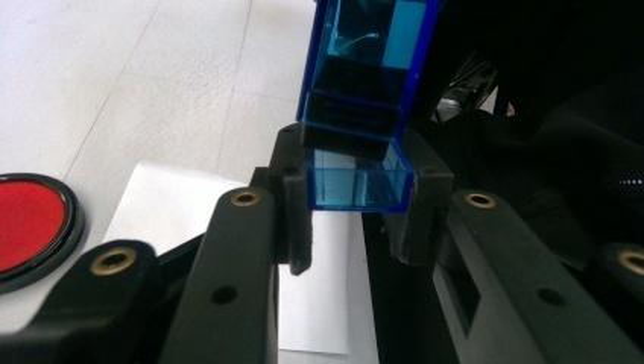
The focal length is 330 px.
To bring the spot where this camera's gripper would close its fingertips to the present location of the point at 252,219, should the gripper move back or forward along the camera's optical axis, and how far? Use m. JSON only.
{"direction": "back", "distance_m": 0.036}

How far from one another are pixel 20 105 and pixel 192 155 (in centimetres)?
12.4

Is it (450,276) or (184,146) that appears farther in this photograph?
(184,146)

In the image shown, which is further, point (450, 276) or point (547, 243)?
point (547, 243)

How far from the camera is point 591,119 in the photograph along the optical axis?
0.257 meters

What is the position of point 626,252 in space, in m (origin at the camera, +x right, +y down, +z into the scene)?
(0.059, 0.014, 0.063)

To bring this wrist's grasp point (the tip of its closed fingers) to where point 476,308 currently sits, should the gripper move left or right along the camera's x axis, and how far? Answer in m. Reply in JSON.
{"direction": "right", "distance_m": 0.030}

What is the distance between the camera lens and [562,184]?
0.261m

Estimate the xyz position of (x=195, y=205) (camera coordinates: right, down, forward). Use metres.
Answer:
(-0.085, 0.016, 0.220)

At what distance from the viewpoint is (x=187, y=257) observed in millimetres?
75

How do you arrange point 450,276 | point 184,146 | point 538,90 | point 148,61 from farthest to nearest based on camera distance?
point 538,90 > point 148,61 > point 184,146 > point 450,276

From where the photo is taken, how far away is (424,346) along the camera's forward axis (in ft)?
0.670

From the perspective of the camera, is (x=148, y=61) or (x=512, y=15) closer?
(x=148, y=61)

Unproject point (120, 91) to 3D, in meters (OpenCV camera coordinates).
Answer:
(-0.162, -0.073, 0.263)

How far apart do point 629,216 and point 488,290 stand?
0.228 m

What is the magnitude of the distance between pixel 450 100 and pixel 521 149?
27.79 inches

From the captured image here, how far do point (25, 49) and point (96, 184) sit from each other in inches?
6.04

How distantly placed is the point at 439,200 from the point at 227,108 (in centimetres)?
23.3

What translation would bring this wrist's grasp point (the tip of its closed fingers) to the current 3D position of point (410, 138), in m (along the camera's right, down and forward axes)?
(0.024, -0.010, 0.001)

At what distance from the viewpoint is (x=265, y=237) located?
0.066 metres

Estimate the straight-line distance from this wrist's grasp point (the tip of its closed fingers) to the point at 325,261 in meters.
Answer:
0.125

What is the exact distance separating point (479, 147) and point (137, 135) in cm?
31.5

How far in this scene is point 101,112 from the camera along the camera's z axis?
9.68 inches

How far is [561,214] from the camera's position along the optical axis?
25.4cm

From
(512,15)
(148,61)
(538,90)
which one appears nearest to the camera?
(148,61)

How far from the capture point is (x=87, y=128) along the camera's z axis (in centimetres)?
23.5

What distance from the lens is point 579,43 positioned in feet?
0.947
